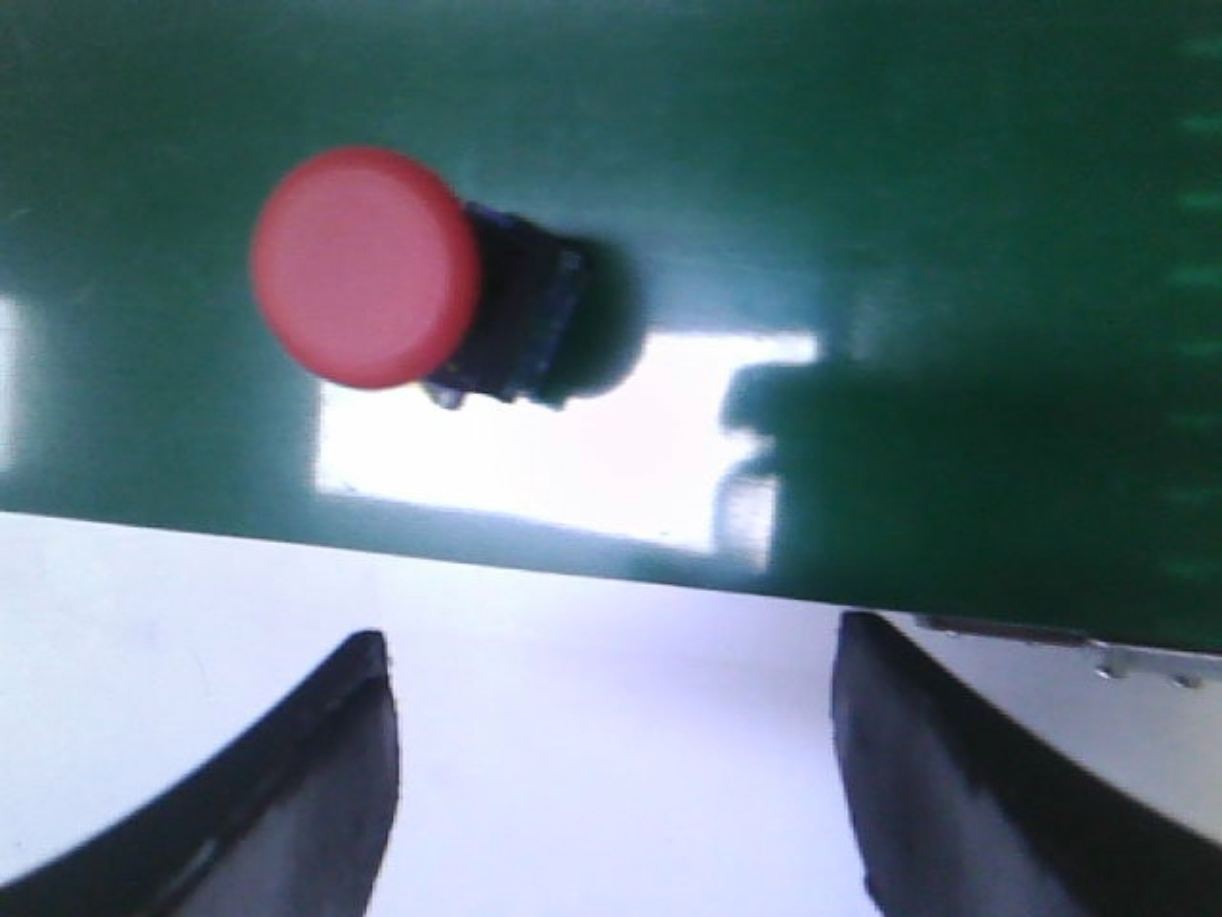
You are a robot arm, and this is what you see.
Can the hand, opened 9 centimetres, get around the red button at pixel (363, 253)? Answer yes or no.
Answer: yes
